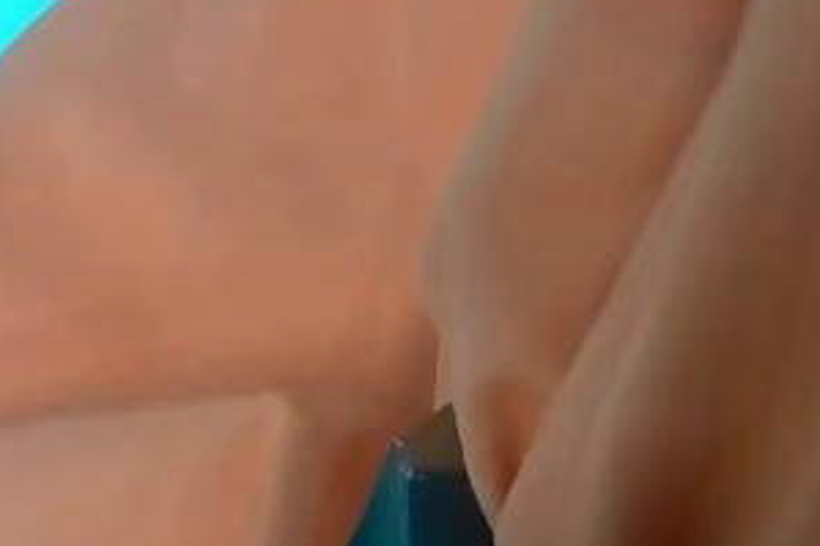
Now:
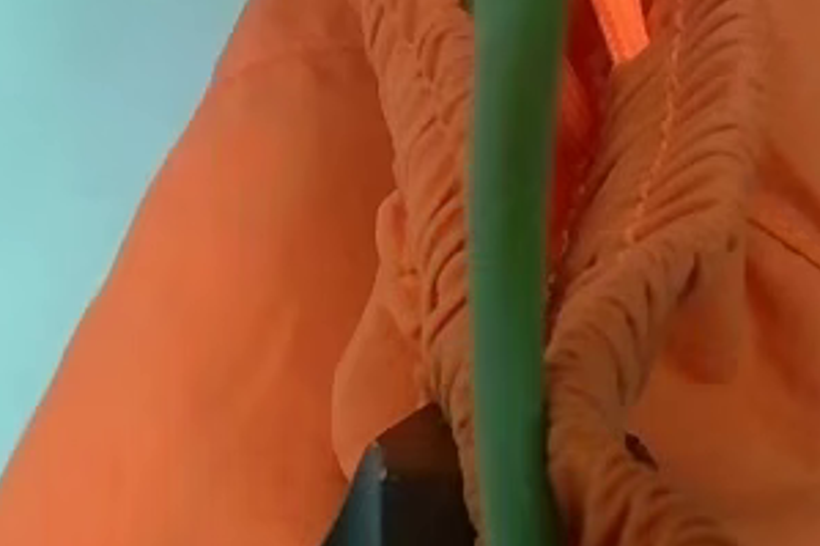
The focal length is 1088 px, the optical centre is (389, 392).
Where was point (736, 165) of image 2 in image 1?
moved
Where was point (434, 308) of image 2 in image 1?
moved
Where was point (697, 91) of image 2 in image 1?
moved
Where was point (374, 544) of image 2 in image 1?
on the gripper
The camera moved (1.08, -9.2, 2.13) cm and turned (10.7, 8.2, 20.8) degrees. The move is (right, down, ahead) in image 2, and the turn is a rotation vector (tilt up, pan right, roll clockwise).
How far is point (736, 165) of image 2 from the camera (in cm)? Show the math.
In image 1: it moved, so can't triangulate
Depth by eye ≈ 8.4 cm
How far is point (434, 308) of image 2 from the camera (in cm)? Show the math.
In image 1: it moved, so can't triangulate
Depth by eye ≈ 7.7 cm
